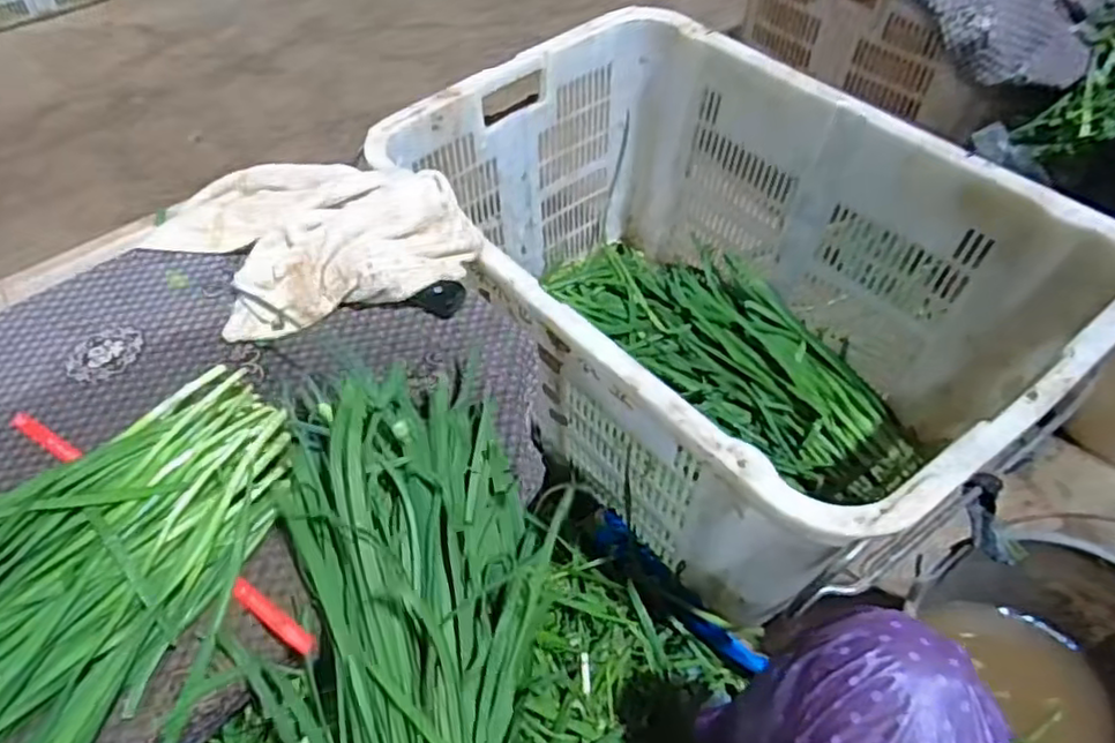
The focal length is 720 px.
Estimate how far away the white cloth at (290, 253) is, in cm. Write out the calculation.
Edges: (161, 251), (436, 170)
Real size ≈ 27.0 cm
Size in pixels = sqrt((436 - 161)^2 + (251 - 170)^2) = 287 px
Depth = focal length * real size / size in pixels = 720 * 27.0 / 287 = 67.7 cm
